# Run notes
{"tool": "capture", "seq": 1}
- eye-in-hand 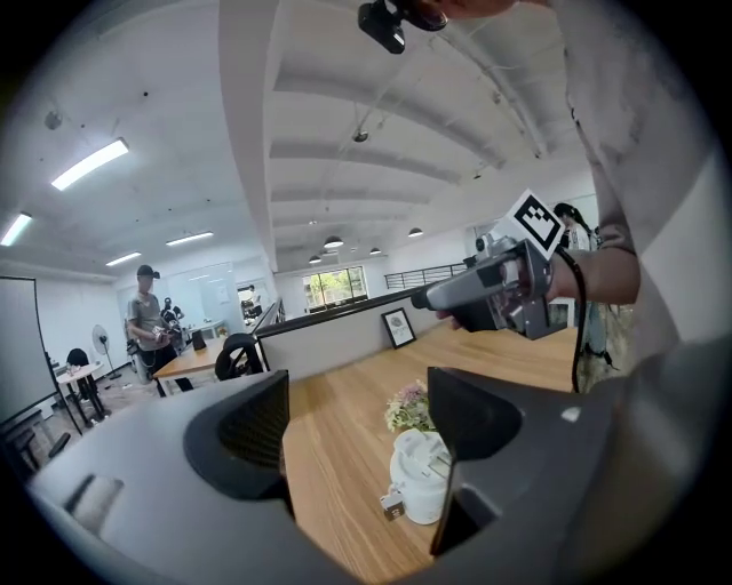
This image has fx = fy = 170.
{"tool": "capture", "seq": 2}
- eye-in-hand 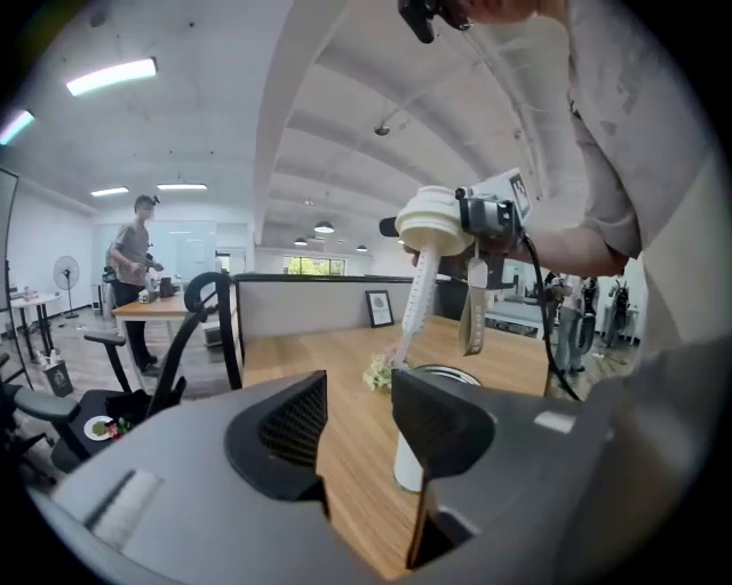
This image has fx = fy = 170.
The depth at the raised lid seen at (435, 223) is 0.5 ft.
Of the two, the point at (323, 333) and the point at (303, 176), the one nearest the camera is the point at (323, 333).
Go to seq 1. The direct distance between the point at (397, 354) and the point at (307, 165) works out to 13.1 ft.
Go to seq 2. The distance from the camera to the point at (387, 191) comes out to 16.3 ft.
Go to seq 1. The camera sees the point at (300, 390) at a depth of 2.1 ft.
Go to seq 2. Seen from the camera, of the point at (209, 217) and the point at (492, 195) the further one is the point at (209, 217).
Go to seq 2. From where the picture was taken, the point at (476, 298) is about 0.6 ft away.
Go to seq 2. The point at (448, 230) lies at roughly 0.5 ft from the camera.
